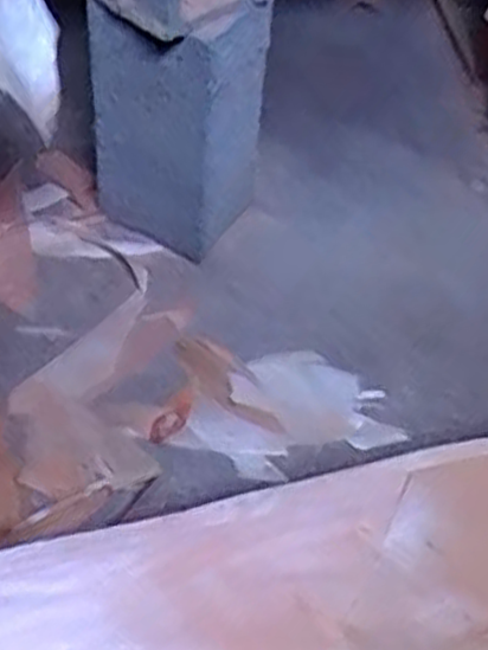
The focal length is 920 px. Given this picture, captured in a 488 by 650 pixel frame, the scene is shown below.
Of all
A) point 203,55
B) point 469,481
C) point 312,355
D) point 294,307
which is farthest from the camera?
point 294,307

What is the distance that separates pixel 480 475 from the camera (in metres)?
0.68

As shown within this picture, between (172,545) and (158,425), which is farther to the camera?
(158,425)

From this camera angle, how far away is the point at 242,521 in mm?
620

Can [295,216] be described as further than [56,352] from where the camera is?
Yes

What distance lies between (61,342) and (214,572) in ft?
2.74

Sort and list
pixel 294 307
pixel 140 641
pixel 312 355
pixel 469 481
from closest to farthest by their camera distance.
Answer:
pixel 140 641, pixel 469 481, pixel 312 355, pixel 294 307

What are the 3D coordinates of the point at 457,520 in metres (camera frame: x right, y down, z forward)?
(0.149, 0.137, 0.636)

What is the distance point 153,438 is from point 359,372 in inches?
12.85

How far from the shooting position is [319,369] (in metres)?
1.36

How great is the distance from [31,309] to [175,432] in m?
0.31

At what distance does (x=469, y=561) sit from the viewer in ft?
1.98

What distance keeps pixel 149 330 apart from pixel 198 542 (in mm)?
816

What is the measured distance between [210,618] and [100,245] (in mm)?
1022

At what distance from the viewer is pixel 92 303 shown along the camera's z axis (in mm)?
1437

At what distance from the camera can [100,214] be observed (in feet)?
5.08

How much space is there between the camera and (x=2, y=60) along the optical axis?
96.5cm

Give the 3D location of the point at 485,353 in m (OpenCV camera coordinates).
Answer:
(0.376, 0.045, 1.438)

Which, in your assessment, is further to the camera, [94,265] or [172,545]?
[94,265]

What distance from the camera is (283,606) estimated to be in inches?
22.62

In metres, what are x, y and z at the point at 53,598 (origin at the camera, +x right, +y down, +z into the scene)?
(-0.118, 0.170, 0.561)

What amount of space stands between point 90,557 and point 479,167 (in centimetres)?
153.6

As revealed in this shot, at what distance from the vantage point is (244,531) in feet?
2.02
